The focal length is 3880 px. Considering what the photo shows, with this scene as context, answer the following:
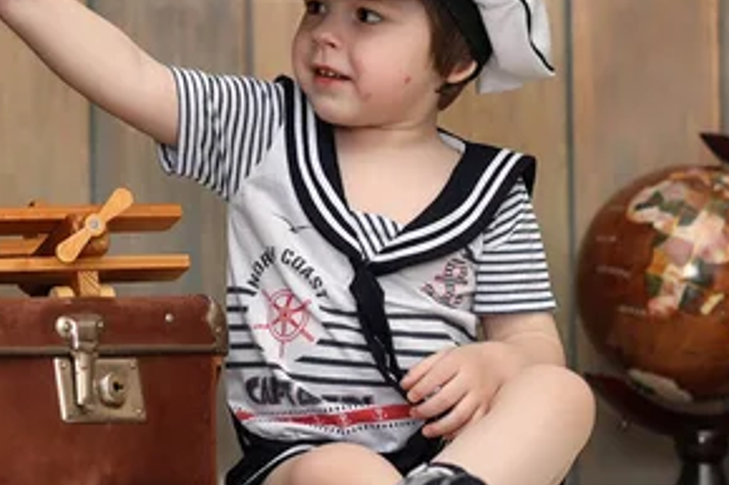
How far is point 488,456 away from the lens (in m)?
4.56

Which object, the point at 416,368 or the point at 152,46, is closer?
the point at 416,368

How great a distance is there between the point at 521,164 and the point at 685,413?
99cm

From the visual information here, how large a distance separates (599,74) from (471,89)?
21 cm

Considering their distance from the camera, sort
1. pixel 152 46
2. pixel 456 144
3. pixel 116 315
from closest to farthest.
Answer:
pixel 116 315, pixel 456 144, pixel 152 46

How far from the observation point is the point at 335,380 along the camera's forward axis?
4.96 metres

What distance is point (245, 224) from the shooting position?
17.0ft

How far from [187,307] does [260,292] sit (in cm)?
55

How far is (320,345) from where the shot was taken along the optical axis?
4987mm

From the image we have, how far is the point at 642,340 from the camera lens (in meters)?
5.86

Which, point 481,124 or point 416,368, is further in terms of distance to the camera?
point 481,124

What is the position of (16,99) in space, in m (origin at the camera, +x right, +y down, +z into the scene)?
(-0.57, -0.23, 6.35)

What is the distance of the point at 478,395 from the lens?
15.8 ft

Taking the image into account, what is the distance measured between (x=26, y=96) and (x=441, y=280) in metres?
1.44

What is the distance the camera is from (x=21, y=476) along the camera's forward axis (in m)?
4.28

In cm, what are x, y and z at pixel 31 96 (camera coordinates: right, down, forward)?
(-55, -24, 636)

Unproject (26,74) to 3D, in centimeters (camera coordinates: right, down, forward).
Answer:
(-56, -28, 637)

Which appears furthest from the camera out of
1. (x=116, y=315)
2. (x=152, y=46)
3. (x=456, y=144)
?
(x=152, y=46)

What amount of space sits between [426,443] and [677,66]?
5.46ft

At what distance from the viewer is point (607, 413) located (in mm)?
6430

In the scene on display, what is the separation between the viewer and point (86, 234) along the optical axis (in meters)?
4.63

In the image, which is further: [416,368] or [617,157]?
[617,157]

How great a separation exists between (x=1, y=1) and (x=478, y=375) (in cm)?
78
